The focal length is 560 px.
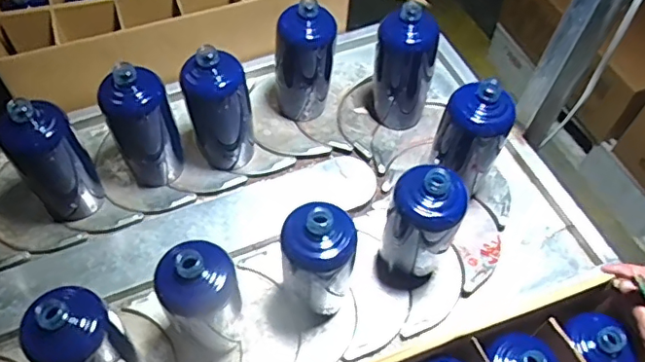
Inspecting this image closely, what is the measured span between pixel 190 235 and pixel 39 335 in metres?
0.256

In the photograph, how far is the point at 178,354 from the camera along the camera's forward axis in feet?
2.199

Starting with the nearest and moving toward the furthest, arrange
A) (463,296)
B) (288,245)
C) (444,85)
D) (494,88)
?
1. (288,245)
2. (494,88)
3. (463,296)
4. (444,85)

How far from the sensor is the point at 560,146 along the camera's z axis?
1.683 m

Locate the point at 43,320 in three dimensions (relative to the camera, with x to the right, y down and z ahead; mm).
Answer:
(-251, 125, 496)

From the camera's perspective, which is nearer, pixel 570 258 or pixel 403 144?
pixel 570 258

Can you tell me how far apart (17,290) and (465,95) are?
59.8 cm

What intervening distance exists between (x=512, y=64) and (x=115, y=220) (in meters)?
1.466

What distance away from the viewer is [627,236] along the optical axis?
1.618 metres

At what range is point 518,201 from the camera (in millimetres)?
792

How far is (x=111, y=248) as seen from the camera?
0.721 m

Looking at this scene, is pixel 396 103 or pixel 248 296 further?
pixel 396 103

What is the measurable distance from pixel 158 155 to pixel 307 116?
0.237m

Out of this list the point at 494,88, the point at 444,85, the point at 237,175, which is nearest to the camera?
the point at 494,88

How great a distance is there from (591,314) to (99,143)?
2.285 feet

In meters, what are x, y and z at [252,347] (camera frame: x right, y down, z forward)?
(-0.085, 0.202, 0.672)

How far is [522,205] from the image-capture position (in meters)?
0.788

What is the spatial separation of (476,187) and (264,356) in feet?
1.243

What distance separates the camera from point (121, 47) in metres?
0.808

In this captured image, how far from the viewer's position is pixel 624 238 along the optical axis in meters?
1.637

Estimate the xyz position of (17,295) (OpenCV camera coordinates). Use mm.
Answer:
(-377, 142, 685)

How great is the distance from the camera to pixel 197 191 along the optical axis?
0.785 m
